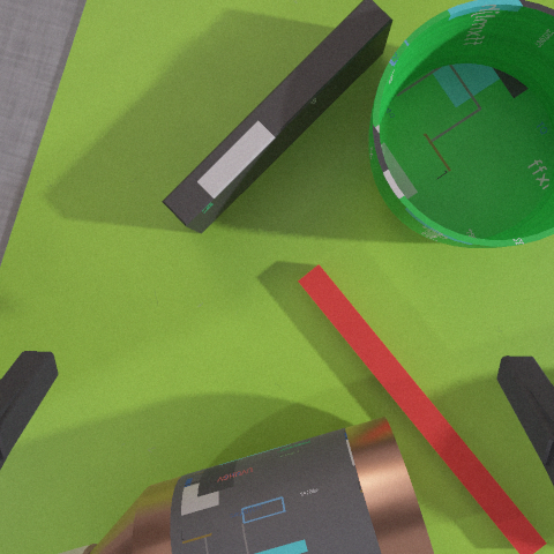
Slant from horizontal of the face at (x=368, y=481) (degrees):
40
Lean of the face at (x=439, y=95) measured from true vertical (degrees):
90
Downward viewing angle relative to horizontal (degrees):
86
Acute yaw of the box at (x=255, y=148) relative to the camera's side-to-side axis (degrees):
45
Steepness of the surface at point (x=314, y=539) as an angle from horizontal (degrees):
15
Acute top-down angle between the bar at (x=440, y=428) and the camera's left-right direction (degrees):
51
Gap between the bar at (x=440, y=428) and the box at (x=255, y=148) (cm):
4.2
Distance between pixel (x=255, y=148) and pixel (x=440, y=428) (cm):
12.8
